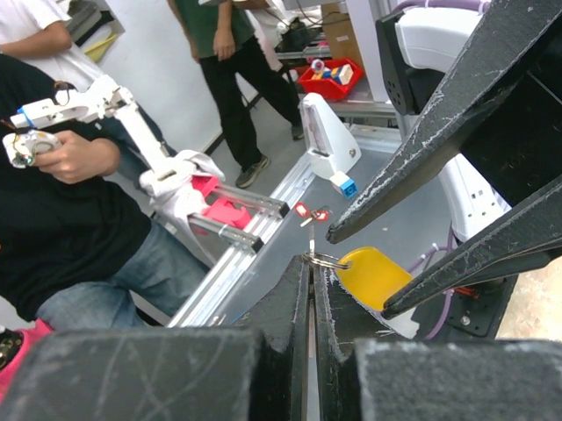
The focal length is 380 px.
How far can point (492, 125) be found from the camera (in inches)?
5.84

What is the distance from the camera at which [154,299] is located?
3.812 ft

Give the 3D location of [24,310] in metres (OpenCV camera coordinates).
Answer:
(-0.655, 0.258, 1.028)

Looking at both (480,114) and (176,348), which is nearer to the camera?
(176,348)

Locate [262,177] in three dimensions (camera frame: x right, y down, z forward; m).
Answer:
(-0.109, -0.210, 2.480)

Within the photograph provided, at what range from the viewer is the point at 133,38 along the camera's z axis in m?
2.369

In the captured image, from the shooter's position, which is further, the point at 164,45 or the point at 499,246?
the point at 164,45

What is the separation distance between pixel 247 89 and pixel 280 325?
3.215 meters

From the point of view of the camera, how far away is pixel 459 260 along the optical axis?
0.117 m

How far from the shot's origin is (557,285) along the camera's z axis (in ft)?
1.837

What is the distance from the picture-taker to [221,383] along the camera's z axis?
31 mm

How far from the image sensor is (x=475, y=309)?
0.581 meters

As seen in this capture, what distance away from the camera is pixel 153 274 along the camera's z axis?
1.118 meters

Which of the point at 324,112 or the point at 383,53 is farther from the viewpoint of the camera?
the point at 324,112

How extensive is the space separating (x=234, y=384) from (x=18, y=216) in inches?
42.80

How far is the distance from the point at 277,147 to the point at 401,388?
2.652 m

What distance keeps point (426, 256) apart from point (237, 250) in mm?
437
